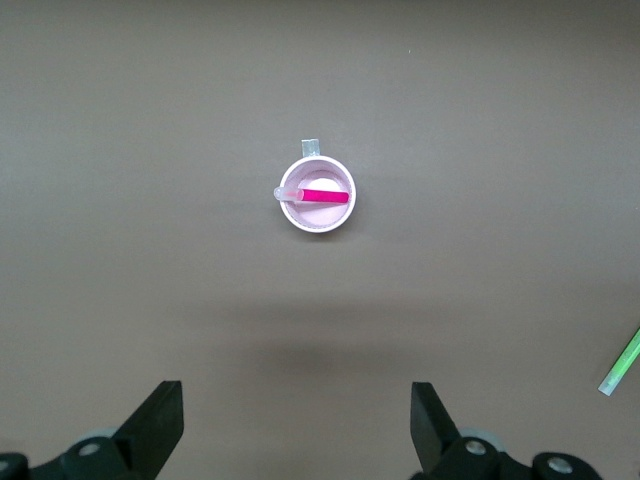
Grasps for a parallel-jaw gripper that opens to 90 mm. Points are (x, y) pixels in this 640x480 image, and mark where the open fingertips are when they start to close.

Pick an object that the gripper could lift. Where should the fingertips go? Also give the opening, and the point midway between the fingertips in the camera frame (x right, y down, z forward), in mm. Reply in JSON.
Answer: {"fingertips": [[279, 212], [324, 152]], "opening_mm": 90, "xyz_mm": [-26, -75, 470]}

